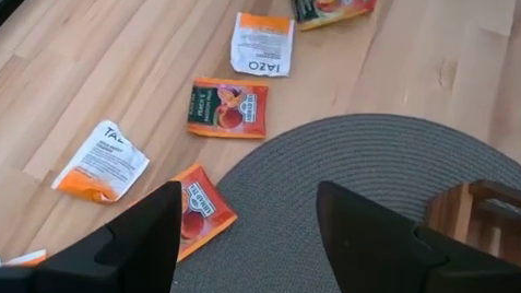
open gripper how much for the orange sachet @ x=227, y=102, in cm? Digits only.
7
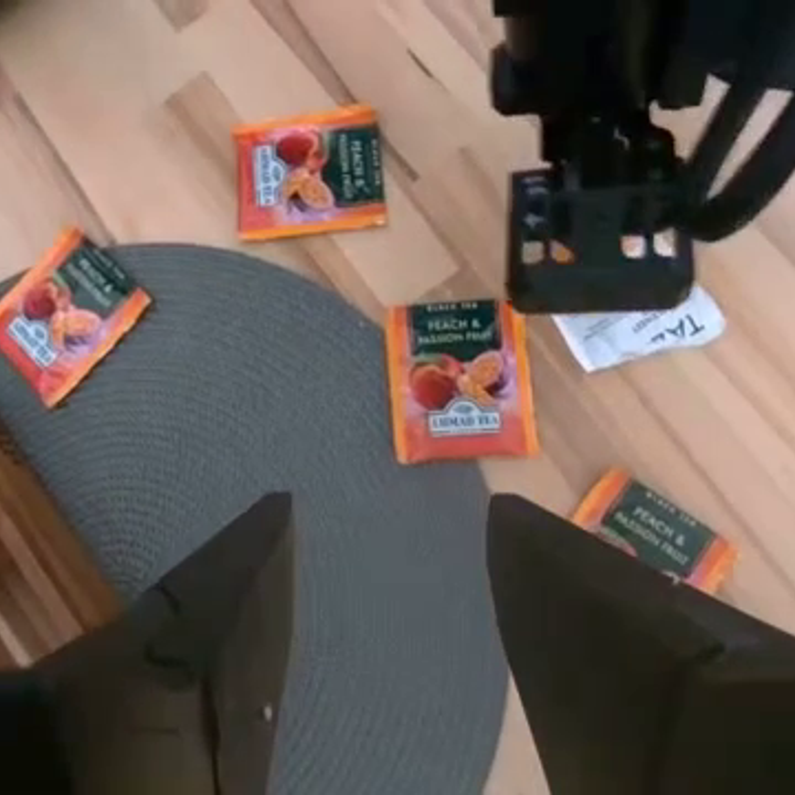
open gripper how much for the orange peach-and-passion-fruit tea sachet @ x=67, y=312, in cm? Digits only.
8
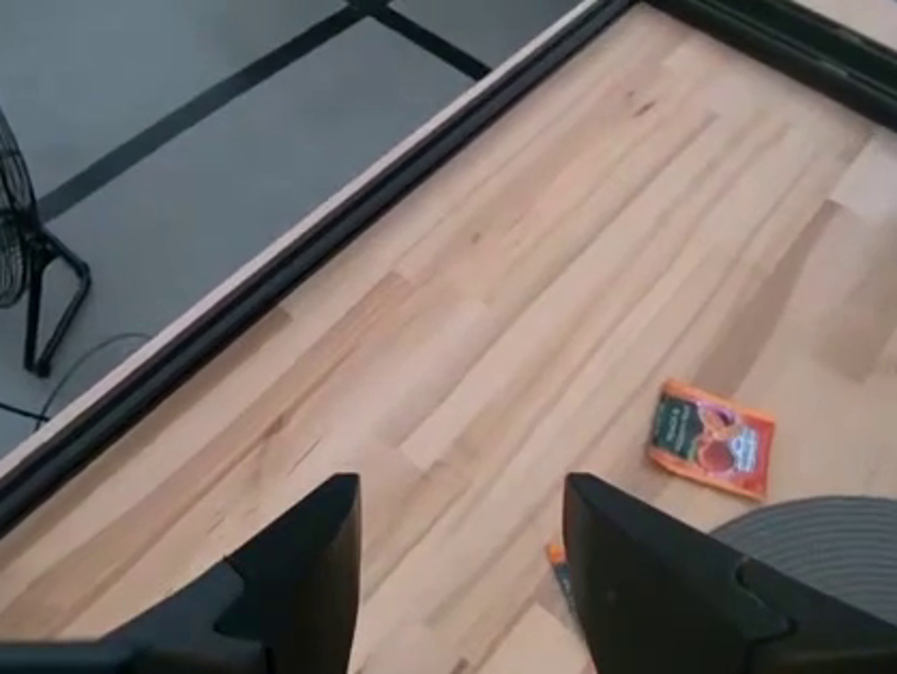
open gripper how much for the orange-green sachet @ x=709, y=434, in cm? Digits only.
7
